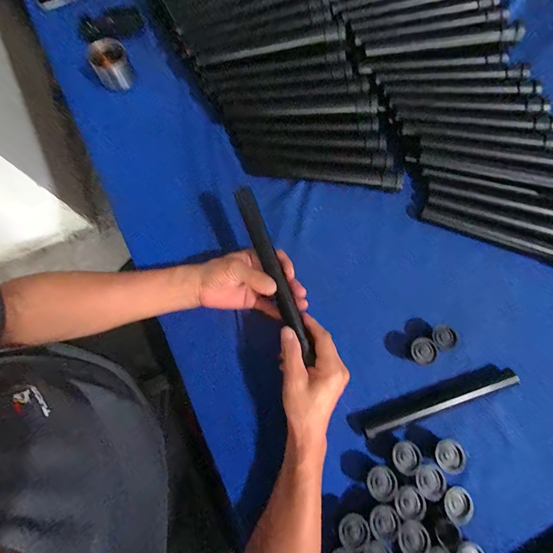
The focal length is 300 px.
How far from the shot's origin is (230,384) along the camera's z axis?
440mm

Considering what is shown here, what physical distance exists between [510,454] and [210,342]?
437 millimetres

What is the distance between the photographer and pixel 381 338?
0.445 meters

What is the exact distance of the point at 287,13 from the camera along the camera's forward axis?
20.15 inches

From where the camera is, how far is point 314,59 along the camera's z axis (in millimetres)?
507

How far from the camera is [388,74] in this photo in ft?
1.717

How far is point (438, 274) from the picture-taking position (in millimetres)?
479

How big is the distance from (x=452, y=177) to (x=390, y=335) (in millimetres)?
274

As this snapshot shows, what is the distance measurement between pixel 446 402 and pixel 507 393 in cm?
10.6

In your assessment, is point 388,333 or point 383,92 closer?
point 388,333

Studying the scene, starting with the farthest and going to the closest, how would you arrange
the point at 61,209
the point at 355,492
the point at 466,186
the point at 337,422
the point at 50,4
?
the point at 61,209 > the point at 50,4 > the point at 466,186 > the point at 337,422 > the point at 355,492

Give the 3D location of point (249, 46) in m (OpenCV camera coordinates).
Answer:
(-0.045, -0.378, 0.498)

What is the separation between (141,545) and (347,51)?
2.312 feet

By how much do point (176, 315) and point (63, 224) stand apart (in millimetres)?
969

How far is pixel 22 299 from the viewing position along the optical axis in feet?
1.129

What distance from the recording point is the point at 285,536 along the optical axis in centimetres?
32.9

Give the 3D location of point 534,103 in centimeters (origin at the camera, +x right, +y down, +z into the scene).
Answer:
(41.0, -27.4, 48.1)

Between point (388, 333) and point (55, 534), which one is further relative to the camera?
point (388, 333)

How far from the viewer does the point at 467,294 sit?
0.467 meters

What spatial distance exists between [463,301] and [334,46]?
1.520 feet

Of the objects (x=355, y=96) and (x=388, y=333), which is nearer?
(x=388, y=333)

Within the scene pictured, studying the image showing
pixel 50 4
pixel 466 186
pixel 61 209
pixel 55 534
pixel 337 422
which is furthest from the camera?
pixel 61 209

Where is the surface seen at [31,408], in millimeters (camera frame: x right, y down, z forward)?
(-199, 107, 246)
